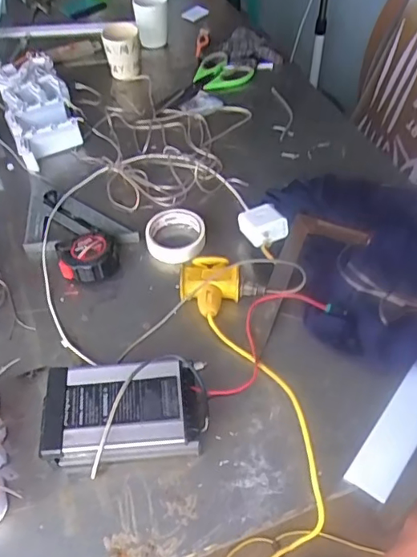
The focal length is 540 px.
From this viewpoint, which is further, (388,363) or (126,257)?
(126,257)

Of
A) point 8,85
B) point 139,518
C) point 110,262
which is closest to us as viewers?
point 139,518

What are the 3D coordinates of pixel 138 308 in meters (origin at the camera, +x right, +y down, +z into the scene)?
(-0.101, 0.044, 0.776)

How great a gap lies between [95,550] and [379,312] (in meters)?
0.457

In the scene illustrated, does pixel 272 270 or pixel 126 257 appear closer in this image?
pixel 272 270

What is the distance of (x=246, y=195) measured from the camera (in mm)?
946

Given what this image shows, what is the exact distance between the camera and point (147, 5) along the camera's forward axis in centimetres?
131.5

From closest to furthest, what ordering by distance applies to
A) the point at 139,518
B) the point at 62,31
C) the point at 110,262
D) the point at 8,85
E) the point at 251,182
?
the point at 139,518
the point at 110,262
the point at 251,182
the point at 8,85
the point at 62,31

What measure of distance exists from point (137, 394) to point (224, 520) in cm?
17.1

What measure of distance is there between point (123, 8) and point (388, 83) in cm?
80.9

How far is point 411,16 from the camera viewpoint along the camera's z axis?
1.380m

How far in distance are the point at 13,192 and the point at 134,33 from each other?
0.455 m

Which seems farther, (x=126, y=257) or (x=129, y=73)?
(x=129, y=73)

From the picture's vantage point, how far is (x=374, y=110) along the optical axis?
1.844 m

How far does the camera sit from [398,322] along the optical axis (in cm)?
71.0

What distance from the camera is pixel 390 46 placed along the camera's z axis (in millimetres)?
1528

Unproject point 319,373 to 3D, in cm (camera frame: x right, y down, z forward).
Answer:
(14.1, 12.1, 69.0)

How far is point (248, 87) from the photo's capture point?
1.153 metres

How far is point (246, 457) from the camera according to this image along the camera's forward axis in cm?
62.1

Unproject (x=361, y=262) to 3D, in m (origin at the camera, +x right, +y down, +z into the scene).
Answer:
(0.214, -0.021, 0.780)

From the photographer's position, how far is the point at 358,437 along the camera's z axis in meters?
0.637

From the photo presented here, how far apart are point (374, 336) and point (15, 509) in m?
0.485

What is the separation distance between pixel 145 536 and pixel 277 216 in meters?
0.482
